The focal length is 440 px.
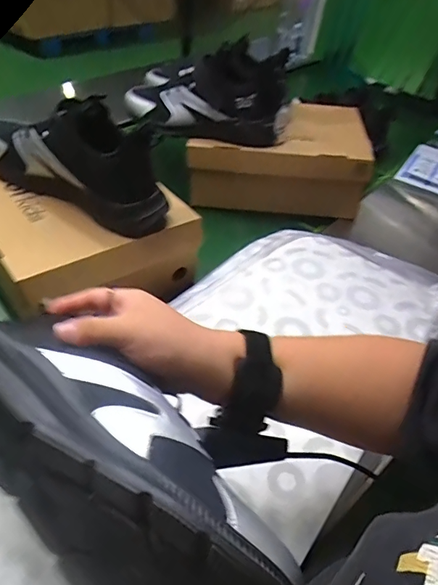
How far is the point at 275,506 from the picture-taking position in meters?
0.40

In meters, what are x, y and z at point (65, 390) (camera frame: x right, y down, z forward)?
(-0.096, 0.062, 0.277)

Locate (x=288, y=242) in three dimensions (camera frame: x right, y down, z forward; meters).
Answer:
(0.105, -0.076, 0.666)

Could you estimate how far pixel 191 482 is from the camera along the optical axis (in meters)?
0.24

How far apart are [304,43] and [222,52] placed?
25.28 inches

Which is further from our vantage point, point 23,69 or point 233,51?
point 23,69

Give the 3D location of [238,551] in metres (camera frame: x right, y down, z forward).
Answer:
(0.009, 0.124, 0.211)

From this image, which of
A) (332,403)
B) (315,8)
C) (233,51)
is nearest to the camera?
(332,403)

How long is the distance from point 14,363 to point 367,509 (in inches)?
16.56

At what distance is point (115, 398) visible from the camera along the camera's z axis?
276 millimetres

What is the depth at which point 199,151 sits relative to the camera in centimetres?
70.2

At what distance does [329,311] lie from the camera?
0.58 meters

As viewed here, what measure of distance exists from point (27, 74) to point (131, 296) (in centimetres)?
217.1

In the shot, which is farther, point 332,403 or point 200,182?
point 200,182

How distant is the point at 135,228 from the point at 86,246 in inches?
2.60

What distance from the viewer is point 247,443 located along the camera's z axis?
13.09 inches

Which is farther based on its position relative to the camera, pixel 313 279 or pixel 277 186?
pixel 277 186

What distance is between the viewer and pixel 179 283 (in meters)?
0.65

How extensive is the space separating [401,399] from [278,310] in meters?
0.27

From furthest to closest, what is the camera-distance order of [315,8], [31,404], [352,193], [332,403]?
1. [315,8]
2. [352,193]
3. [332,403]
4. [31,404]

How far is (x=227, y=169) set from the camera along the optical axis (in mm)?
730

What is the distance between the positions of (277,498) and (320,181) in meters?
0.51

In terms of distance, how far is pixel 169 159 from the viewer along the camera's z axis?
0.73 m
